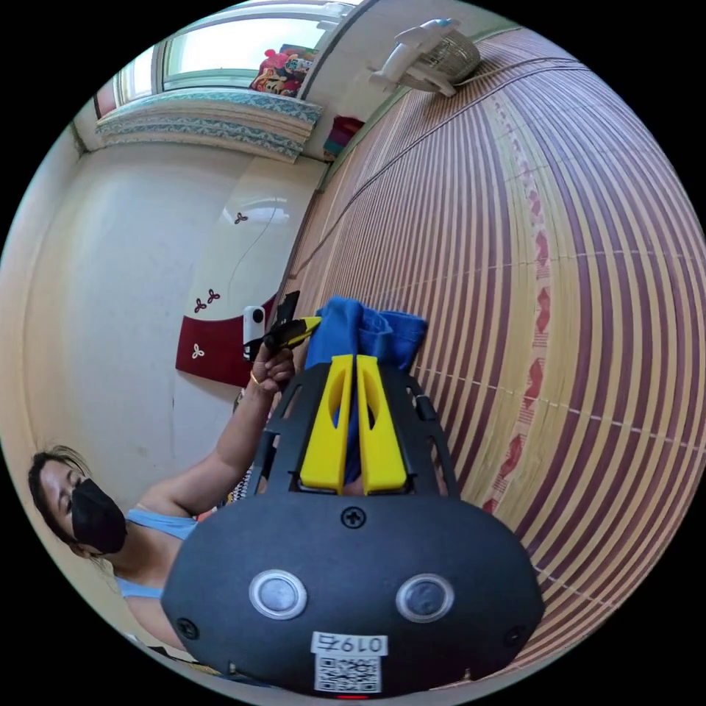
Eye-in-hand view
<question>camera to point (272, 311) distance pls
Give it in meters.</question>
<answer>1.346 m</answer>
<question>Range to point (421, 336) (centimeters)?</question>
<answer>18.8 cm</answer>
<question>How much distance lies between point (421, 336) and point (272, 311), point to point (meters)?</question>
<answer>1.346 m</answer>
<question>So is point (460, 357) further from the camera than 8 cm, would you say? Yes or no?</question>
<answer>yes</answer>
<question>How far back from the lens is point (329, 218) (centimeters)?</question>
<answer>81.7 cm</answer>
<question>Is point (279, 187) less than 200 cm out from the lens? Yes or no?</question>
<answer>yes</answer>
